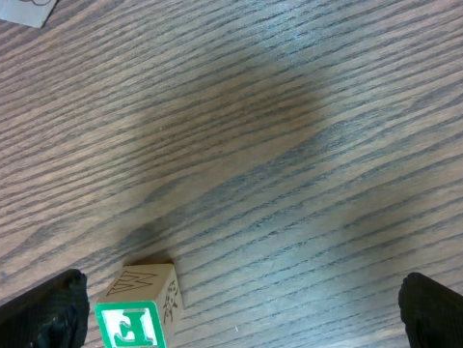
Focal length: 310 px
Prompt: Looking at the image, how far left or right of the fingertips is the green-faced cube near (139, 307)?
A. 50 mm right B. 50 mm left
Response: B

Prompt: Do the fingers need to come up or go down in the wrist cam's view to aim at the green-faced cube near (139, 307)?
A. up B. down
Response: B

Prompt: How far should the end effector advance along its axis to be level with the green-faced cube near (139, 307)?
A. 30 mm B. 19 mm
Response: A

